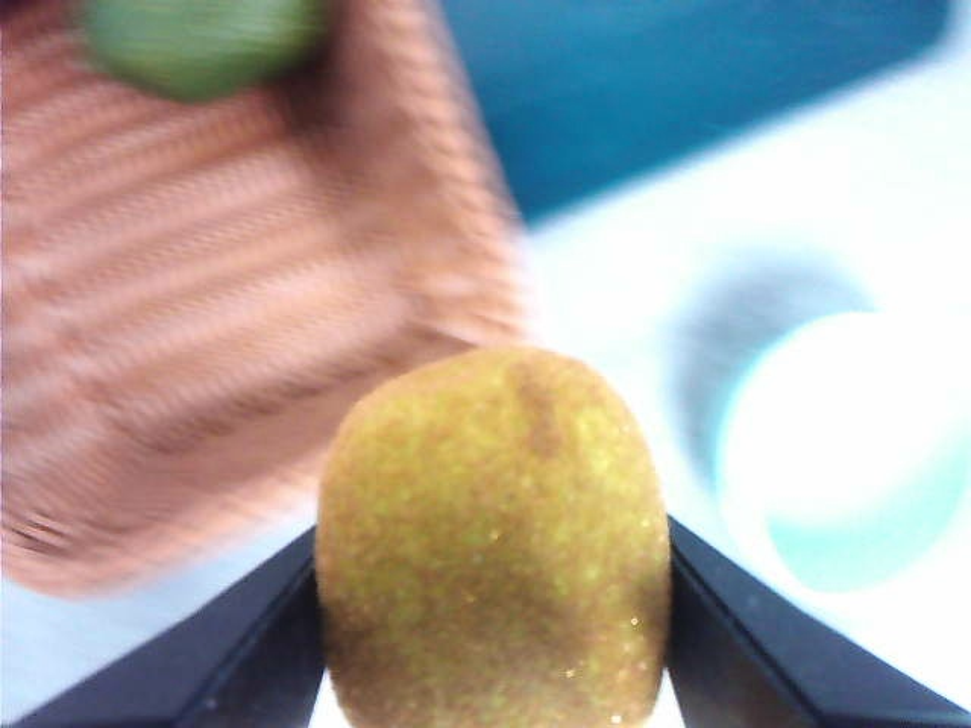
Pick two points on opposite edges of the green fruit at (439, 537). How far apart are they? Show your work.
Physical size ≈ 4.7 cm
Endpoints: (317, 537), (666, 537)
Apparent size = 666 − 317 = 349 px
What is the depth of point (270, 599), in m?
0.091
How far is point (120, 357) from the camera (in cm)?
27.1
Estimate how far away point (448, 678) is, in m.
0.084
